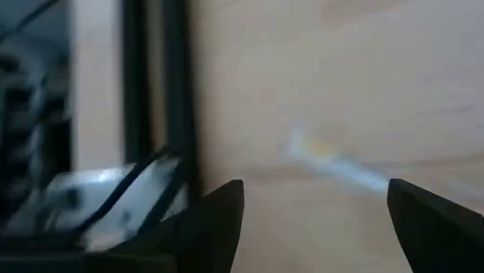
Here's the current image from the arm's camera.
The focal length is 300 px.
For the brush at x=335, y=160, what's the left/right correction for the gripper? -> 2.2cm right, approximately.
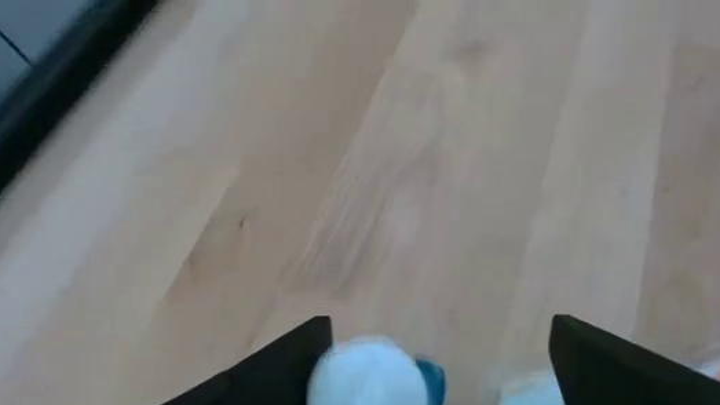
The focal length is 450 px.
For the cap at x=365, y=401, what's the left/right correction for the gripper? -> 1.6cm left, approximately.
